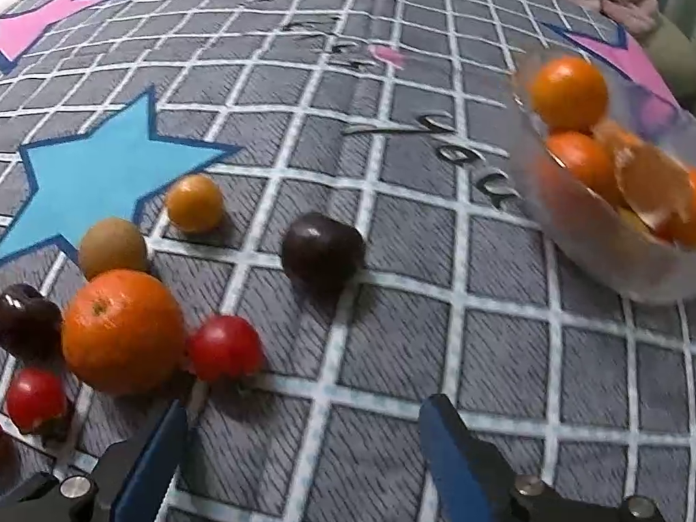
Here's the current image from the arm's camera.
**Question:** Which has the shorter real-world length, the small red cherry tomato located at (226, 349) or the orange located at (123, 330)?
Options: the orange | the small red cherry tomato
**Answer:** the small red cherry tomato

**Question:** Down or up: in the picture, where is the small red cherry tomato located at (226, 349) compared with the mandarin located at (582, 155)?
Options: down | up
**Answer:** down

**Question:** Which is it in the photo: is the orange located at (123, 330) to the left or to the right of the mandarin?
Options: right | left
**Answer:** left

